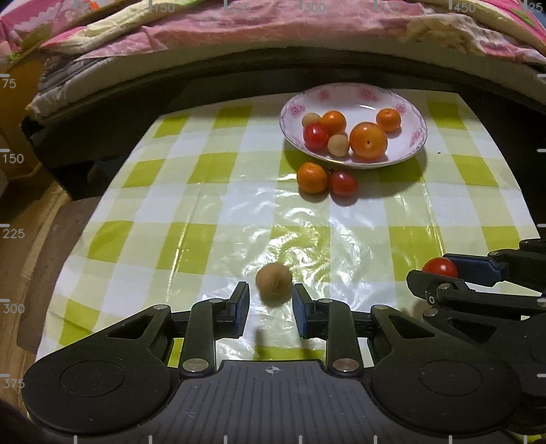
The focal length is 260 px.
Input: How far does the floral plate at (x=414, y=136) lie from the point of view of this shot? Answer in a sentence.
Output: It's roughly 0.260 meters from the lens.
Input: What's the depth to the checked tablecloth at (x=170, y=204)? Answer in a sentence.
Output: I'd say 0.286 meters.
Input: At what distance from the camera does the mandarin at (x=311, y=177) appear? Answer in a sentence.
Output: The depth is 0.248 meters.
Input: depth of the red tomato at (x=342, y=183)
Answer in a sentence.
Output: I'd say 0.241 meters.
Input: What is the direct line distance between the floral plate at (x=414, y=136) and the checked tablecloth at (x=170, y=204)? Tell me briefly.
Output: Approximately 0.306 meters.
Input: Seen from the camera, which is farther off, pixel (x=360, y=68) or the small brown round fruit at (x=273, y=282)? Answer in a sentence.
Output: My answer is pixel (x=360, y=68).
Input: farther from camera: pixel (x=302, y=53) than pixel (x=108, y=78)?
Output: nope
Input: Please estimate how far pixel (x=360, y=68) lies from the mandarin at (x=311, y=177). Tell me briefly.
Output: 0.227 meters
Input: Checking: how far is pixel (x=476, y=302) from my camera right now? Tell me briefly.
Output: Roughly 0.085 meters.
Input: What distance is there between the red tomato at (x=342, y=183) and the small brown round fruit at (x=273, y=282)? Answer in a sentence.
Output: It's about 0.120 meters.
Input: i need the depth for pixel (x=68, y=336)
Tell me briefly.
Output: Approximately 0.197 meters.
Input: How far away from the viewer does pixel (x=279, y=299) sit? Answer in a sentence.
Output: It's about 0.207 meters away.
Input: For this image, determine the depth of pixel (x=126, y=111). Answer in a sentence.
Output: Pixel (x=126, y=111) sits about 0.432 meters away.
